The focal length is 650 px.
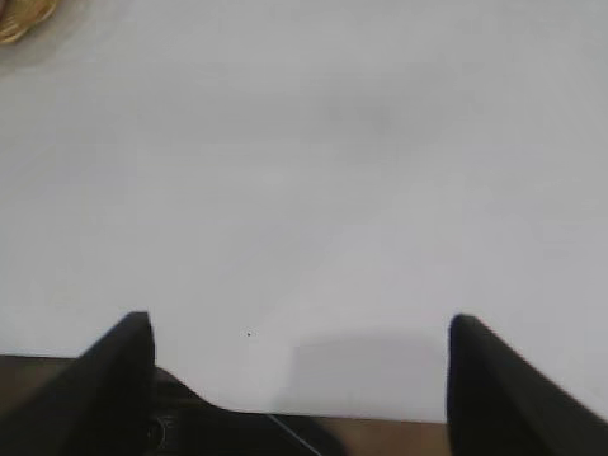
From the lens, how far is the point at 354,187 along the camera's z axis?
37.0 centimetres

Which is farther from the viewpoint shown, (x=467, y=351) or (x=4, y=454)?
(x=467, y=351)

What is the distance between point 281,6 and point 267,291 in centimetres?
17.7

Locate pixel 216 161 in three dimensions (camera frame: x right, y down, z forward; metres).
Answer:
(-0.052, -0.039, 0.381)

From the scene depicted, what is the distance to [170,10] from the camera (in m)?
0.41

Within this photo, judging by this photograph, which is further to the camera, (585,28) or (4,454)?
(585,28)

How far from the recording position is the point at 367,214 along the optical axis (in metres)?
0.37

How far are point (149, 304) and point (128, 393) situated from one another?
268 mm

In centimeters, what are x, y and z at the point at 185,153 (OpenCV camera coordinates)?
(-7.0, -4.5, 38.5)

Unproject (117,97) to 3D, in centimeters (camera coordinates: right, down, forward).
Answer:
(-11.5, -8.0, 39.7)

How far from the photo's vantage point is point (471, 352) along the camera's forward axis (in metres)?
0.11

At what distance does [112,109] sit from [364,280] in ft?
0.61

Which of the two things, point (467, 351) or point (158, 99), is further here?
point (158, 99)

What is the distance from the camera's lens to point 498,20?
1.259ft

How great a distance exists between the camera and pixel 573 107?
369 millimetres

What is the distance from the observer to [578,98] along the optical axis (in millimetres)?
370

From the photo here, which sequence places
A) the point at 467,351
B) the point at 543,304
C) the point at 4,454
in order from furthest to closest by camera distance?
the point at 543,304 → the point at 467,351 → the point at 4,454

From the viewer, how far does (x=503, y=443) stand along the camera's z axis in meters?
0.10

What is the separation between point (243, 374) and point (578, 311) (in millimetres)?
179

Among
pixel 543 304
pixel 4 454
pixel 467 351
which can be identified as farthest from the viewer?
pixel 543 304

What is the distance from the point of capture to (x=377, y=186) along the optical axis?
0.37 metres

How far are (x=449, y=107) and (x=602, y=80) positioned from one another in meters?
0.09

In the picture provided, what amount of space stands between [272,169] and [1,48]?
194 millimetres
